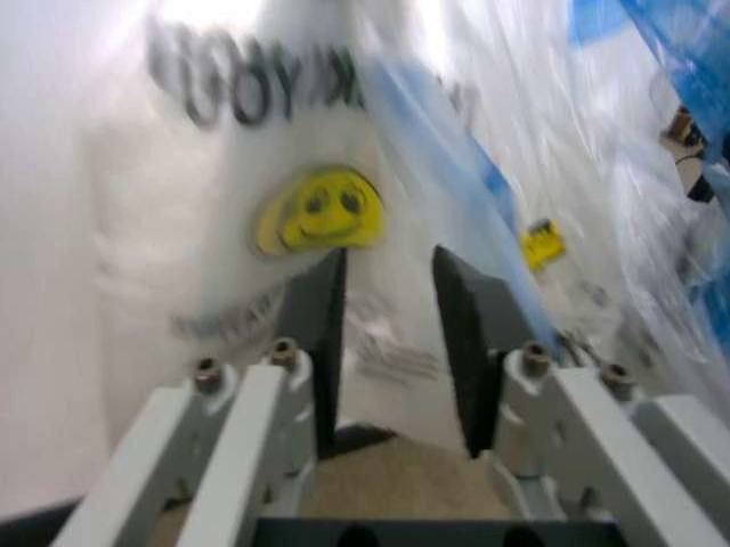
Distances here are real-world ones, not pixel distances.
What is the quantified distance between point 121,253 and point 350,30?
195mm

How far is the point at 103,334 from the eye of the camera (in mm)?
307

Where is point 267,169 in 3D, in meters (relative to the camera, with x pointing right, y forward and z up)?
(-0.064, 0.249, 0.054)

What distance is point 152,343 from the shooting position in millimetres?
267

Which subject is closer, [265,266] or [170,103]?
[170,103]

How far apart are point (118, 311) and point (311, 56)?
191 millimetres

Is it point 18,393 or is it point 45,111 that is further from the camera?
point 18,393

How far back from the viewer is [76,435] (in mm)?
342

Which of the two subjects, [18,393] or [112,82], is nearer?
[112,82]

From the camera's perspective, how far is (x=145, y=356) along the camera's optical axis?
0.883 ft

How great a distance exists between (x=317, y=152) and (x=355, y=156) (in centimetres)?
3.7

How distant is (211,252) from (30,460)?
0.839 ft

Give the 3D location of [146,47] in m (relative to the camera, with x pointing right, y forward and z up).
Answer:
(-0.130, 0.220, 0.103)

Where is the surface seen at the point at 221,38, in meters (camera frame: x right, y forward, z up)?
(-0.083, 0.217, 0.106)

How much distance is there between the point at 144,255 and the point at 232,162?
0.079 meters

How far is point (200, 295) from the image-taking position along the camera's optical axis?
0.861 ft

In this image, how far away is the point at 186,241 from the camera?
0.249 meters

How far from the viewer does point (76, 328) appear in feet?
0.969

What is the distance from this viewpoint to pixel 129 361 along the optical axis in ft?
0.884

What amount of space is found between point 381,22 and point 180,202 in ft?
0.546

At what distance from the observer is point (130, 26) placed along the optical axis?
22.1 centimetres
